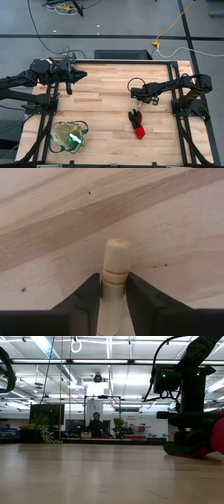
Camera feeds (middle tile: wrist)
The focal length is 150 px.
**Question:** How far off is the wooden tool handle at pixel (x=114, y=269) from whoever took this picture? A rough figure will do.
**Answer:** 0.09 m.

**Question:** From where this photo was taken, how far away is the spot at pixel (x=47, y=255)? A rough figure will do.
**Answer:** 0.11 m.

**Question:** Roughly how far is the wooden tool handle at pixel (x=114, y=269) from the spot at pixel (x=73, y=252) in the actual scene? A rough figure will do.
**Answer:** 0.04 m.

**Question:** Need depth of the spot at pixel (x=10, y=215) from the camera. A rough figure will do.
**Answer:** 0.11 m.

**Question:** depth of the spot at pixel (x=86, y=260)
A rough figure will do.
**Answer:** 0.11 m.

